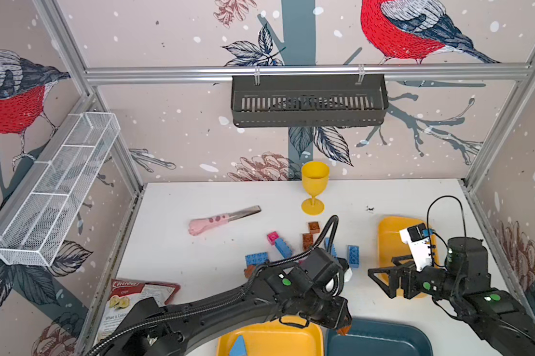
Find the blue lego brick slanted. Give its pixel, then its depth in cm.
(238, 352), 84.4 cm
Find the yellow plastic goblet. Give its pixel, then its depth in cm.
(313, 206), 118.1 cm
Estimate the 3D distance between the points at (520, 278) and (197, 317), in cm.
98.3
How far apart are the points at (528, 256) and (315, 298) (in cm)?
70.2
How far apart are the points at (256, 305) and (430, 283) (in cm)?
36.2
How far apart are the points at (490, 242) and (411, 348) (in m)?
0.502
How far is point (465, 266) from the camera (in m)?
0.625
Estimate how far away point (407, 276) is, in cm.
70.3
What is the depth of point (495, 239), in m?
1.149
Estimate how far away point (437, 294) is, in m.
0.688
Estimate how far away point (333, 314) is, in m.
0.704
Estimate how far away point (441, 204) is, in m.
1.190
